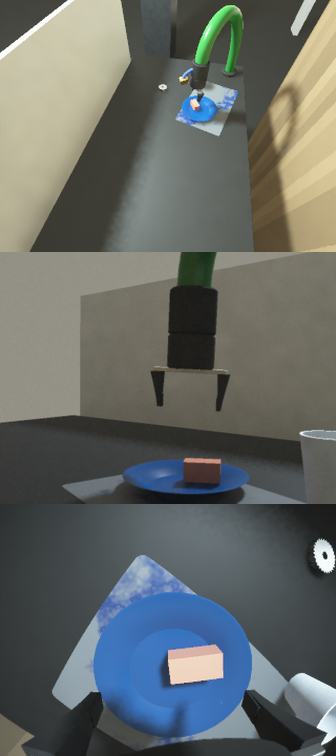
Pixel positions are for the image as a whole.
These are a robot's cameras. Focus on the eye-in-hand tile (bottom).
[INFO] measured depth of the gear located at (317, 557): 7 inches
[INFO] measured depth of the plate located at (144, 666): 8 inches
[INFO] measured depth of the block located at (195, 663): 7 inches
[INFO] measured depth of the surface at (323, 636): 8 inches
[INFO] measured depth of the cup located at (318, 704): 6 inches
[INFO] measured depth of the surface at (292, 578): 7 inches
